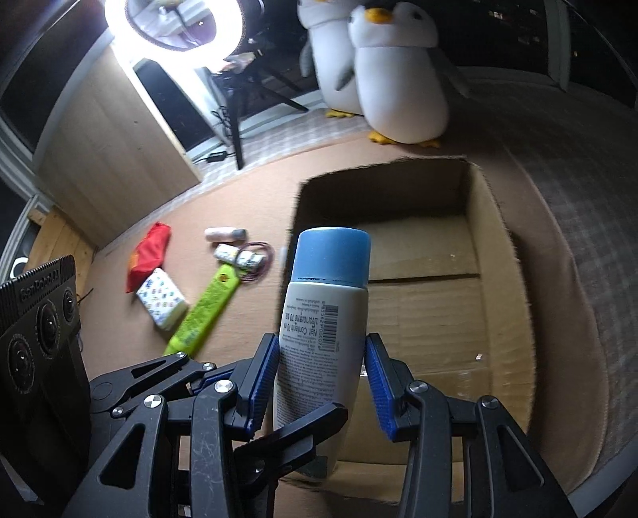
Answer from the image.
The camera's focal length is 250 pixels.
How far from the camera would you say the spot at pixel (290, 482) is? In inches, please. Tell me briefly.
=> In this image, the depth of the spot at pixel (290, 482) is roughly 4.7 in.
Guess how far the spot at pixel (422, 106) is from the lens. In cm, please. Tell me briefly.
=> The estimated depth of the spot at pixel (422, 106) from the camera is 21.9 cm.
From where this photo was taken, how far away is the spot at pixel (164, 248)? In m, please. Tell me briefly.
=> The depth of the spot at pixel (164, 248) is 0.397 m.
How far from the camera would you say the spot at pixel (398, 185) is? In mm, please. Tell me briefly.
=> The estimated depth of the spot at pixel (398, 185) from the camera is 218 mm.
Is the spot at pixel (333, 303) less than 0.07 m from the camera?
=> Nope
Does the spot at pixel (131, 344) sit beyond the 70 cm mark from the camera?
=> Nope
